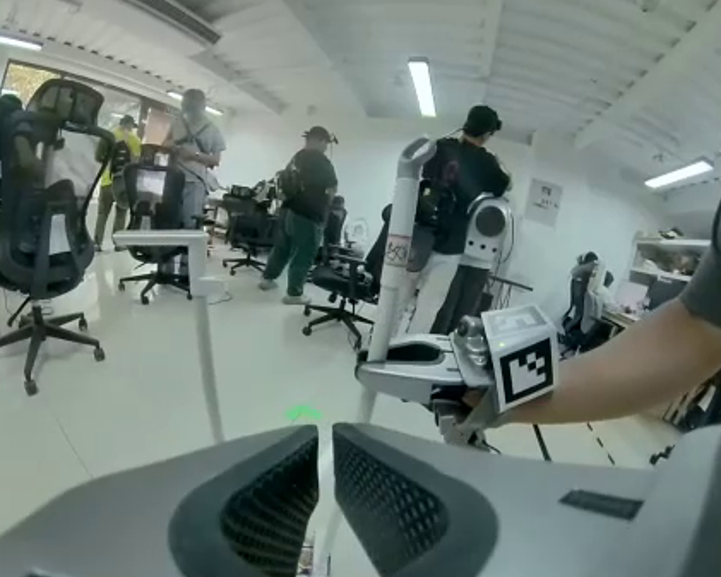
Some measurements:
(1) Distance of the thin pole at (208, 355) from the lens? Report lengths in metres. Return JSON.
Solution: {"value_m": 0.34}
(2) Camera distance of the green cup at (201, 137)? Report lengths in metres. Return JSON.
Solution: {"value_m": null}
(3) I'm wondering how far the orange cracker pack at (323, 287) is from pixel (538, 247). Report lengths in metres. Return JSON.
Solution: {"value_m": null}
